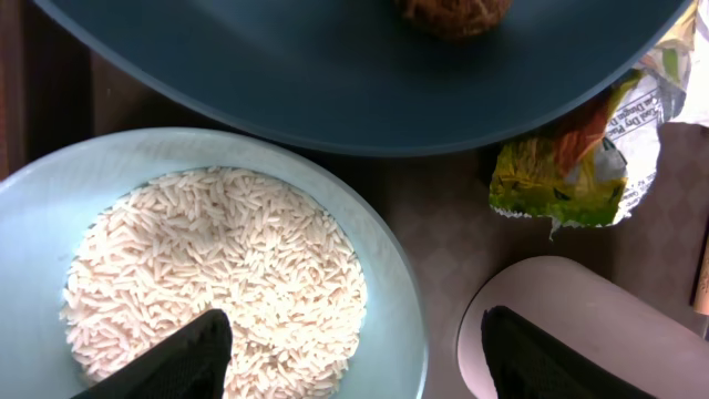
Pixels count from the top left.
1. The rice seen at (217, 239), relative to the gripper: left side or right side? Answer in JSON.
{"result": "left"}
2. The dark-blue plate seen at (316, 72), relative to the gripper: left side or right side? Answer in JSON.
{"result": "left"}
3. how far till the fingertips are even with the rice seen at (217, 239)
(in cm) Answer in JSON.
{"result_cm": 2.6}
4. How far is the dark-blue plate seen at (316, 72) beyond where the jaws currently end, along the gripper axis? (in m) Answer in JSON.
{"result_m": 0.048}
